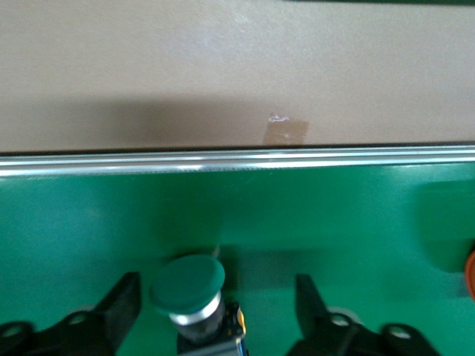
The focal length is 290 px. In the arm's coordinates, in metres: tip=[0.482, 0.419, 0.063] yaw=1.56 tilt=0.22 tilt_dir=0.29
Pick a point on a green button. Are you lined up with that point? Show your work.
Green button: pixel (188, 284)
Spot straight below the gripper: (220, 283)
Offset right in the image ≈ -0.015 m
Offset up in the image ≈ 0.015 m
Image right, in the arm's axes = (cos(yaw), sin(yaw)) = (cos(1.56), sin(1.56)) = (0.011, 1.000)
Image up, in the arm's axes = (-sin(yaw), cos(yaw)) = (-1.000, 0.011)
Move = offset right * image right + offset up * image up = -0.015 * (0.011, 1.000) + 0.015 * (-1.000, 0.011) = (-0.015, -0.015) m
Goal = tip + move = (0.482, 0.419) + (-0.015, -0.015) = (0.467, 0.404) m
Length of the move = sqrt((-0.015)^2 + (-0.015)^2) = 0.021 m
Lined up (within 0.02 m)? 0.021 >= 0.02, so no
